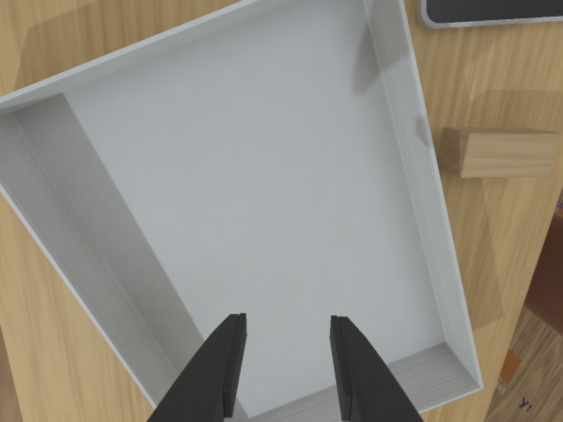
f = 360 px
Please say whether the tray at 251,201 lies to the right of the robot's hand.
No.

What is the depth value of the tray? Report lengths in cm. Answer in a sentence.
Measured from the camera, the tray is 21.8 cm away.

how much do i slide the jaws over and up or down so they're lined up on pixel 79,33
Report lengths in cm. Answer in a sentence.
In the wrist camera view, aligning the jaws with pixel 79,33 takes a move of 10.6 cm to the left and 10.7 cm up.

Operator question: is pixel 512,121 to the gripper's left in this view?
No.

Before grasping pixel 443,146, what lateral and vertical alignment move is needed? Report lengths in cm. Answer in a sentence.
The planar move that aligns the end effector with pixel 443,146 is 9.3 cm to the right and 4.7 cm up.

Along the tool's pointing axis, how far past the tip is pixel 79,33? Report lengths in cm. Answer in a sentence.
In the pointing direction, the distance still to close between the jaws and pixel 79,33 is 8.6 cm.

